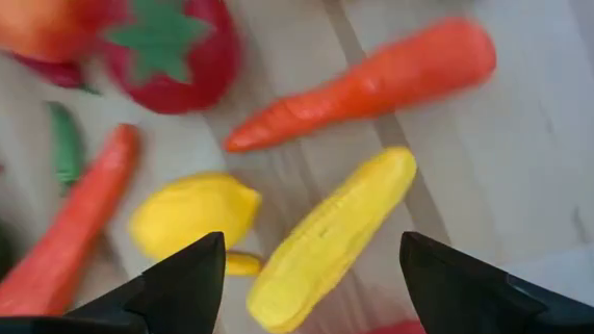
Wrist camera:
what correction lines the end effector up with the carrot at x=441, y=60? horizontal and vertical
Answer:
Roughly 2.5 in to the right and 2.3 in up.
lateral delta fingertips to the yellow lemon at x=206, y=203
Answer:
Maybe 1.9 in to the left.
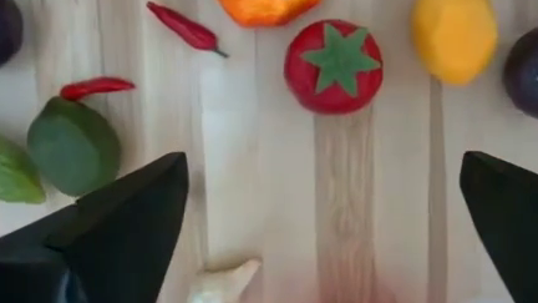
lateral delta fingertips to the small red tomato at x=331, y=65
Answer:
Maybe 0.6 in to the right.
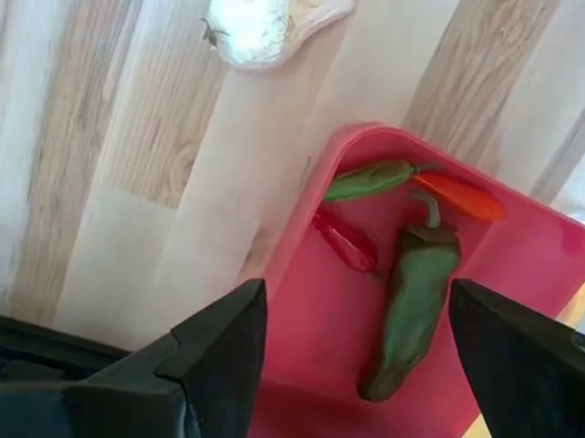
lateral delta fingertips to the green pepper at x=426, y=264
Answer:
Maybe 1.7 in to the right.
